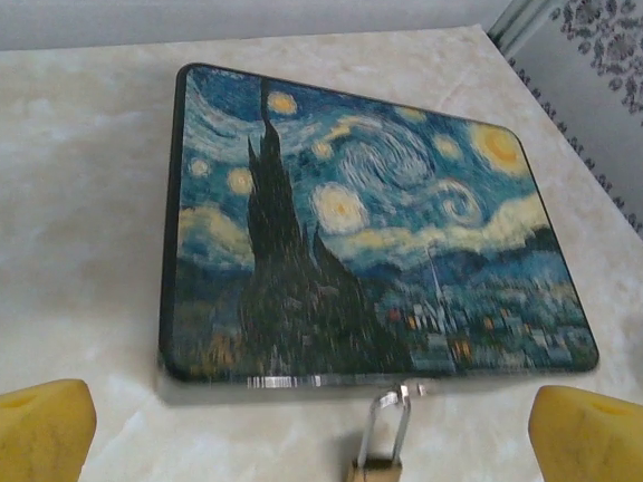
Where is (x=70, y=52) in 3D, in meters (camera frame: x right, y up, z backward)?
(-0.189, 0.141, -0.323)

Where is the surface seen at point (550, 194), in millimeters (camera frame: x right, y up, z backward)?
(235, 47, -455)

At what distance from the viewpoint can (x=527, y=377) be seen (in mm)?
239

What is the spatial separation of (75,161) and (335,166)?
17.5 cm

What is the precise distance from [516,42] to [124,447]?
2.121 ft

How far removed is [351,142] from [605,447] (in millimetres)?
212

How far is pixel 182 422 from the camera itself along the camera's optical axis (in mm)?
239

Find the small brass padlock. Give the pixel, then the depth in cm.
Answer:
(374,478), 24.0 cm

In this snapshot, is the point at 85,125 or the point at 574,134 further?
the point at 574,134

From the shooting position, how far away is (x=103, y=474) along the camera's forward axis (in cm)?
21.5

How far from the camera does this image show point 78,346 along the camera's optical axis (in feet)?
0.776

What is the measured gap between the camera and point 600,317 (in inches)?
15.65

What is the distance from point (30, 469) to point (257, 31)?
1.371ft

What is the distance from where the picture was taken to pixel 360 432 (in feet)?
0.893

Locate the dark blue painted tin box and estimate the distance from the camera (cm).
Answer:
(361, 221), 23.7 cm

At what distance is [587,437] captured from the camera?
0.254 feet

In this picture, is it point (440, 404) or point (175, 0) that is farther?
point (175, 0)

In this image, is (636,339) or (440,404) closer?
(440,404)

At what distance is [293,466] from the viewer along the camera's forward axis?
0.817ft
